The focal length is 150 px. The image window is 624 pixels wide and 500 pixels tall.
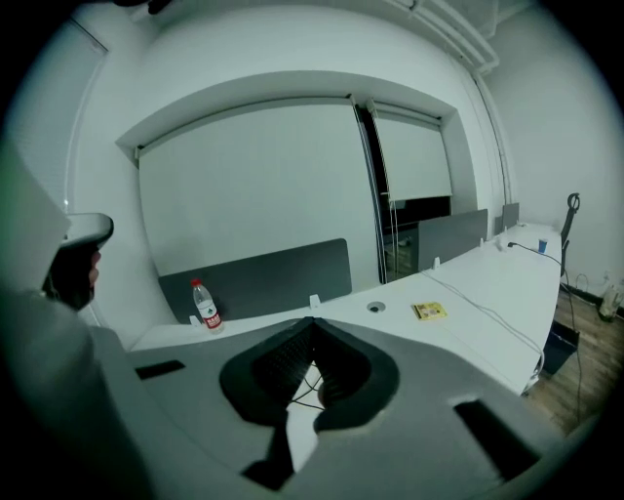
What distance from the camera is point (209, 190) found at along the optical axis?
56.6 centimetres

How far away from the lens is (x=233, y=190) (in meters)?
0.586

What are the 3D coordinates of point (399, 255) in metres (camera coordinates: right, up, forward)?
(0.543, -0.057, 0.848)

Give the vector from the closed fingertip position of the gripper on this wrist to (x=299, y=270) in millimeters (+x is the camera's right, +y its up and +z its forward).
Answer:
(-40, -30, 404)

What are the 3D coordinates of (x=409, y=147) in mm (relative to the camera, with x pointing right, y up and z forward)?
(613, 622, 728)

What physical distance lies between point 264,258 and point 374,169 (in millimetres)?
727

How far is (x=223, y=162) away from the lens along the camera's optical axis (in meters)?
0.553

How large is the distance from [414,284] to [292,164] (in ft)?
2.474

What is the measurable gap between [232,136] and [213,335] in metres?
0.848

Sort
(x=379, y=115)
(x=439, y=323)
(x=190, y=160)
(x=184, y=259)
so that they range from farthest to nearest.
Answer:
(x=379, y=115) → (x=184, y=259) → (x=190, y=160) → (x=439, y=323)

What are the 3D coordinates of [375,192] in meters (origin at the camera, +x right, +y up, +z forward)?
(0.324, 0.276, 0.702)

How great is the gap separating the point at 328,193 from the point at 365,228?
25.3 centimetres

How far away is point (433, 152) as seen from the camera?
0.760 m

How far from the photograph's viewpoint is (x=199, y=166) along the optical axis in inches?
21.01

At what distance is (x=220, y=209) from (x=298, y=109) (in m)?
0.602

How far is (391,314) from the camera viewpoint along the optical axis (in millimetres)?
428

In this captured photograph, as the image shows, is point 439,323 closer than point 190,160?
Yes

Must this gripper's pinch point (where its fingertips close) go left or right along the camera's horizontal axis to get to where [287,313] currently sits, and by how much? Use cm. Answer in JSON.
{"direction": "left", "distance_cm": 9.4}

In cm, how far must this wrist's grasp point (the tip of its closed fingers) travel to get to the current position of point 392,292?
56.2

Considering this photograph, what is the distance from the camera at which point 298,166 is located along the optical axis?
613 millimetres

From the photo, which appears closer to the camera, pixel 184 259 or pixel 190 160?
pixel 190 160

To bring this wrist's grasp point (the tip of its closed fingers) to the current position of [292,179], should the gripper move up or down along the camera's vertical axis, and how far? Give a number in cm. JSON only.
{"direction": "up", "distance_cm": 35.3}

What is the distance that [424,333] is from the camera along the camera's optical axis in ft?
1.040

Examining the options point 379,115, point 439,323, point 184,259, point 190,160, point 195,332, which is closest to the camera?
point 439,323

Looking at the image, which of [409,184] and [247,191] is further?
[409,184]

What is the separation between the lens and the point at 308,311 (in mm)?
537

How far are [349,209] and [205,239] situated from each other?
2.310ft
